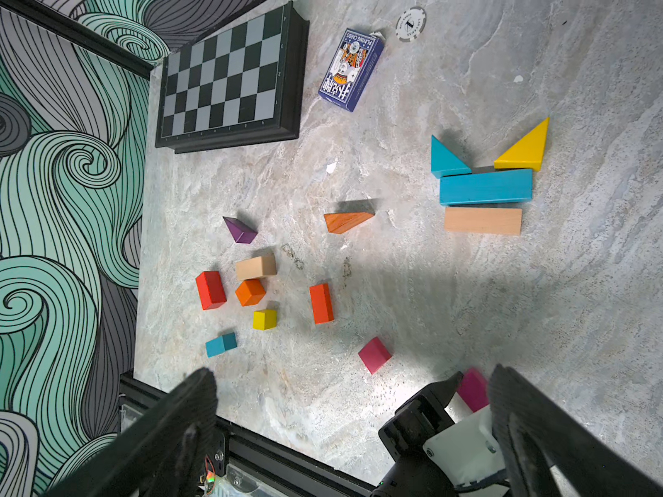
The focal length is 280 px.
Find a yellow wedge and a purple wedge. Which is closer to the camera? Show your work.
Yellow wedge: at (523, 151), depth ≈ 28.0 cm
Purple wedge: at (240, 231), depth ≈ 45.4 cm
Depths: 28.0 < 45.4
Answer: yellow wedge
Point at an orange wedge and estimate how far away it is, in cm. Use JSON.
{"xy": [346, 220], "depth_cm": 35.8}
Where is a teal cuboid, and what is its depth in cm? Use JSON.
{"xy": [485, 187], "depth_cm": 29.8}
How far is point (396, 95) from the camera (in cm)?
36.8
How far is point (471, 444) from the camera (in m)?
0.192
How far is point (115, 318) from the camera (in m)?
0.704
